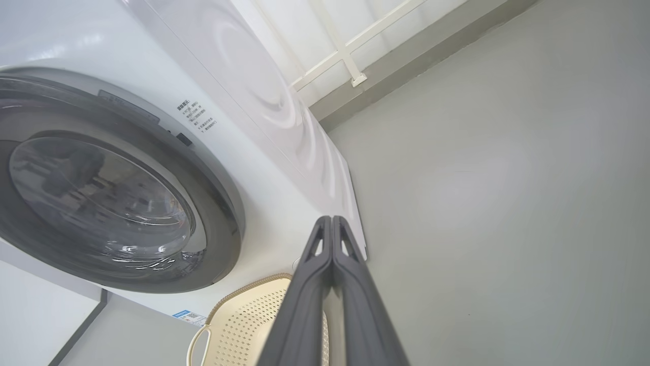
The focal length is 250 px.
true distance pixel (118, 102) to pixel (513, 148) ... 30.5 in
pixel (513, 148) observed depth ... 23.0 in
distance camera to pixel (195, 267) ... 19.9 in
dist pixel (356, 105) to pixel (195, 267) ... 38.3 in
